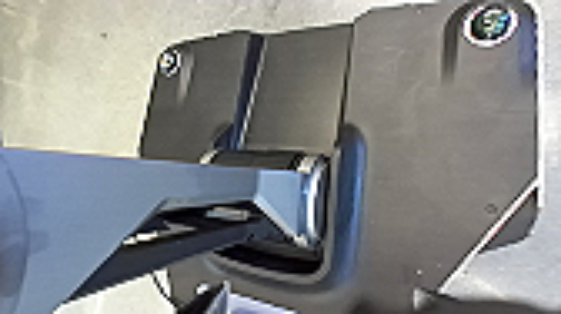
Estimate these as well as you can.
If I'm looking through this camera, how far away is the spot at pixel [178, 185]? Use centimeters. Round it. Close to 20 cm.
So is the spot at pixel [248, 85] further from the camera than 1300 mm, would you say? no
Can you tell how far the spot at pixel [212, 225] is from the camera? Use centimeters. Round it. Depth: 27 cm.
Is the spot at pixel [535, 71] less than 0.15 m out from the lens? no
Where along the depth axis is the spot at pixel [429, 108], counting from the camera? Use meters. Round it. It's about 0.39 m away.
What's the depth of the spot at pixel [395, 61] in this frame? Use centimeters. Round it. I'd estimate 42 cm.
